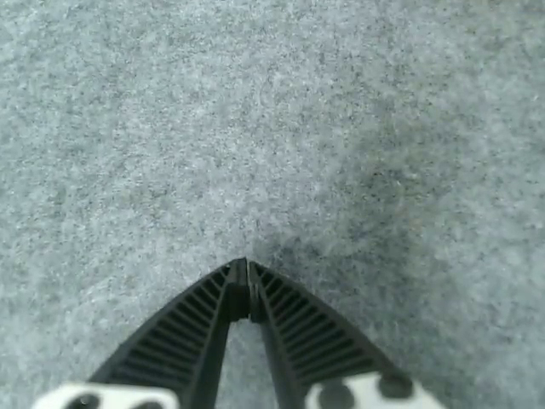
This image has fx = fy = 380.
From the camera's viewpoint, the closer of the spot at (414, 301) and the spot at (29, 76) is the spot at (414, 301).
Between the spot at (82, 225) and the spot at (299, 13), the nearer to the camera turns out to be the spot at (82, 225).
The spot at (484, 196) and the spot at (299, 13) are 12 centimetres apart.
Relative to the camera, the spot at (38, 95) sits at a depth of 19 centimetres.
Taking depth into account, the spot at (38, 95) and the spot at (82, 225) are 7 centimetres apart.
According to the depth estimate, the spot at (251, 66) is 19 centimetres from the camera.
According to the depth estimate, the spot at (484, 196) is 17 centimetres from the camera.
